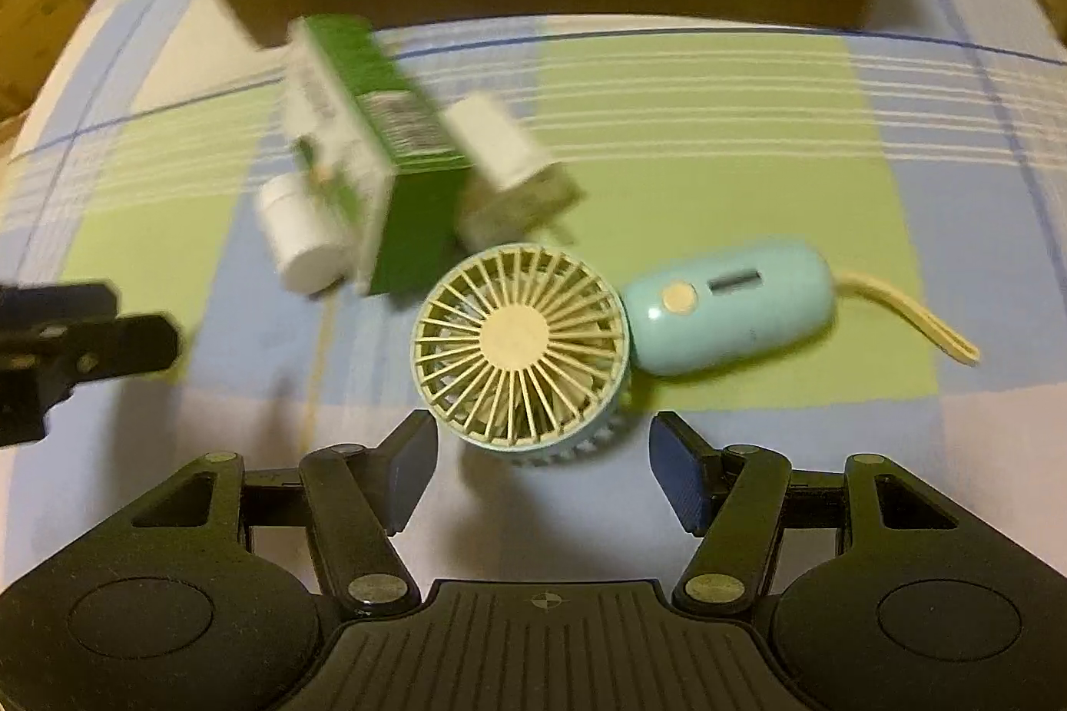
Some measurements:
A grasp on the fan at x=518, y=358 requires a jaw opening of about 5.3 centimetres.
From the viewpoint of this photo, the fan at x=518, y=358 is 13.6 centimetres away.
